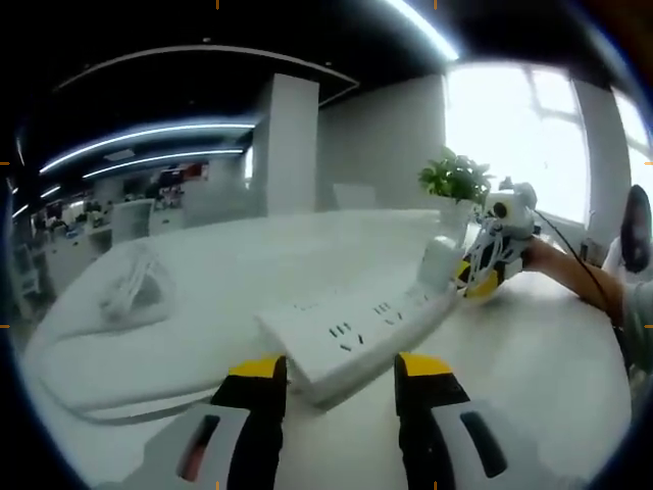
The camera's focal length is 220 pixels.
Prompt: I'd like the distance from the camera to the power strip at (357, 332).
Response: Roughly 0.14 m.

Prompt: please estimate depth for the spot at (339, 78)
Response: Around 2.31 m.

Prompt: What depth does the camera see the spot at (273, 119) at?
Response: Roughly 2.34 m.

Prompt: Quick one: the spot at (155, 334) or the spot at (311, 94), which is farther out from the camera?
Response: The spot at (311, 94).

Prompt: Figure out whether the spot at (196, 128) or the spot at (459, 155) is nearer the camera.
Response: The closer one is the spot at (459, 155).

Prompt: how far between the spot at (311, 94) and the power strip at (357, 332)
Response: Looks like 3.36 m.

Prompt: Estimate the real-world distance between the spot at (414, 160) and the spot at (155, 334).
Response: I'd say 2.68 m.

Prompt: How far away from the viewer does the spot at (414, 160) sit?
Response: 2.26 m.

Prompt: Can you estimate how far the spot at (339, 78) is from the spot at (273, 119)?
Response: Roughly 1.14 m in a straight line.

